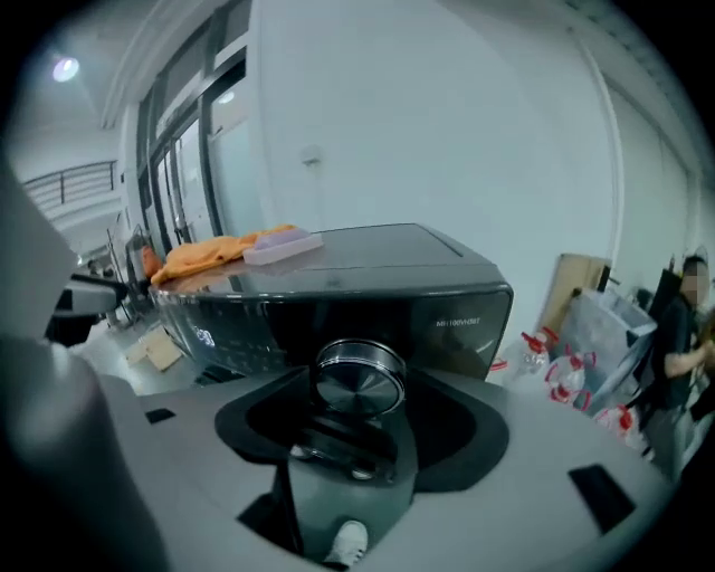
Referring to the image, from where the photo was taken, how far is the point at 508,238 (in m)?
0.634

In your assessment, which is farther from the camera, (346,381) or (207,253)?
(207,253)

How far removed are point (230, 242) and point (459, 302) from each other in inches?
16.42

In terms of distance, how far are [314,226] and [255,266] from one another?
74.9 cm

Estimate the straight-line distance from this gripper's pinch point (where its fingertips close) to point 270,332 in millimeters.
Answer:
60

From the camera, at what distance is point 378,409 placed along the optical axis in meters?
0.096

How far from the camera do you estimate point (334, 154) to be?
2.307ft

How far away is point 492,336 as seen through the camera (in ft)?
0.297

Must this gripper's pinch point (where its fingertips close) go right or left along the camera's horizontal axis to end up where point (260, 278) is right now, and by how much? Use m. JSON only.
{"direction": "left", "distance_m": 0.070}

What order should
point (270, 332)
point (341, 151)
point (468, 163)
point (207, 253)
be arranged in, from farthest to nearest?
point (341, 151), point (468, 163), point (207, 253), point (270, 332)

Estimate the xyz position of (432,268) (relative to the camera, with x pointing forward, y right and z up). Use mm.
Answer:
(110, 54, 11)

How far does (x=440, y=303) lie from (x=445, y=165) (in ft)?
2.697

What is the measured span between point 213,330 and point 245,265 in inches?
4.37

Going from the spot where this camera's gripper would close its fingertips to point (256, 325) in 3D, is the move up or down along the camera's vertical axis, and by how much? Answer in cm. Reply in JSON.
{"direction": "up", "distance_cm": 2.1}

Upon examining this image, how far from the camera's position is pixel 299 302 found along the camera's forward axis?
0.110 metres

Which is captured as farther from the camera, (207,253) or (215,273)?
(207,253)

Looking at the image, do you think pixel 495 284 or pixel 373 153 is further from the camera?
pixel 373 153

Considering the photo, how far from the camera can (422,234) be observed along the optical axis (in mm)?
229

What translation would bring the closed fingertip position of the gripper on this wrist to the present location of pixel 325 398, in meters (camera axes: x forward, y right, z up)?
(-0.008, -0.012, -0.023)

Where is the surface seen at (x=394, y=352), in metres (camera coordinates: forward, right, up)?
(0.099, 0.025, -0.042)

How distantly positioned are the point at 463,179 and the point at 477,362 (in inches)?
32.43

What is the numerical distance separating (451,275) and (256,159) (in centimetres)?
117.5

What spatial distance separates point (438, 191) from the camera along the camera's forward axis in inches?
25.93

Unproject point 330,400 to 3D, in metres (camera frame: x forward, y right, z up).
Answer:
(0.099, -0.016, -0.077)

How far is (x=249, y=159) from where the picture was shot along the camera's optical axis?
1.097 m

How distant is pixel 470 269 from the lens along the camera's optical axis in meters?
0.095

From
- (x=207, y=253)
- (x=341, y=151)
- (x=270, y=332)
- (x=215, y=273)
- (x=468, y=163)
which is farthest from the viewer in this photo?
(x=341, y=151)
